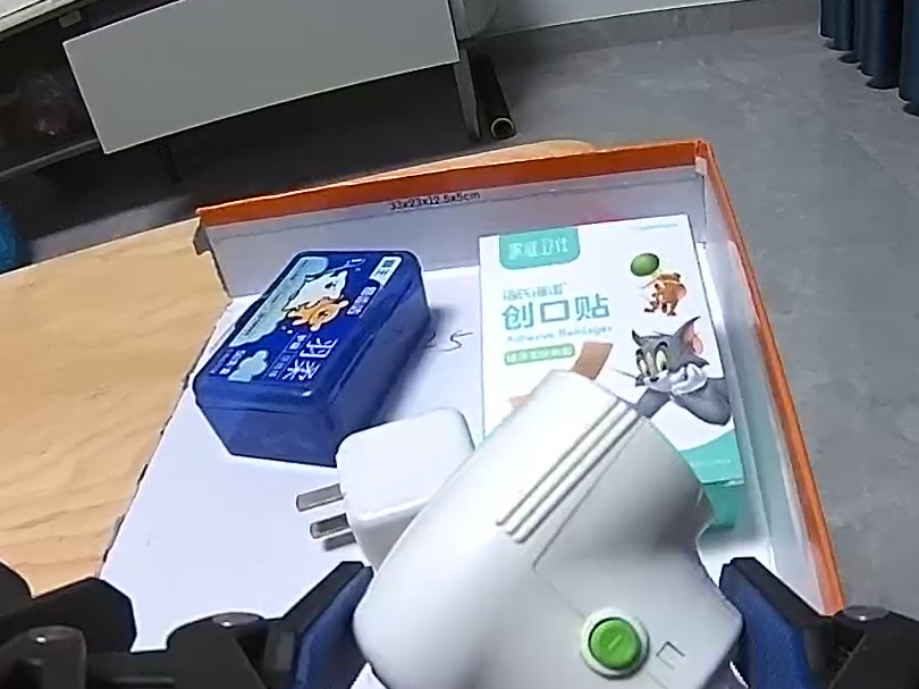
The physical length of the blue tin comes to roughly 10 centimeters.
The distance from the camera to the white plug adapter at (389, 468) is 24 centimeters.
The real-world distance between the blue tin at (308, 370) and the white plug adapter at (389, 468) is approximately 6 centimeters.
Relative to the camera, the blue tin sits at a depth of 27 centimeters.
